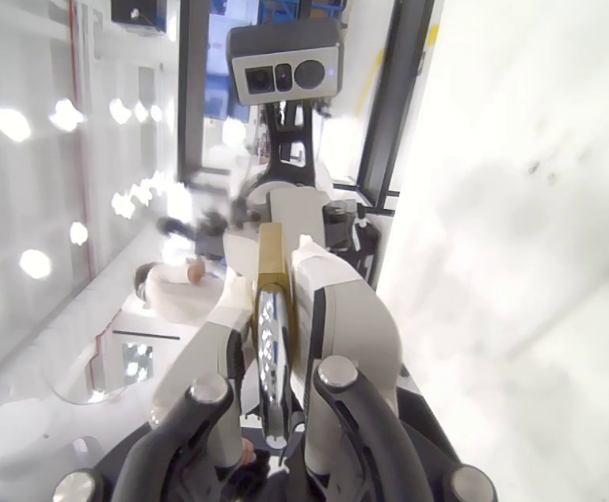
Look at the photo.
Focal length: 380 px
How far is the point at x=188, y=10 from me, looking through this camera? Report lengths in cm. 109.4 centimetres.
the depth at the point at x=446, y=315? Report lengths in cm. 40.8 centimetres.
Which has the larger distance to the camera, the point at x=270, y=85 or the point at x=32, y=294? The point at x=32, y=294.
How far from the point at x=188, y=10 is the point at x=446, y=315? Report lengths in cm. 111.9 centimetres.
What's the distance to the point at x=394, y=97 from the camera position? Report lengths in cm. 153.9 centimetres.
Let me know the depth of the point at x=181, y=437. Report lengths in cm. 7.3 centimetres.
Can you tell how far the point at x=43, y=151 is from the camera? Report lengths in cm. 392.4 centimetres.
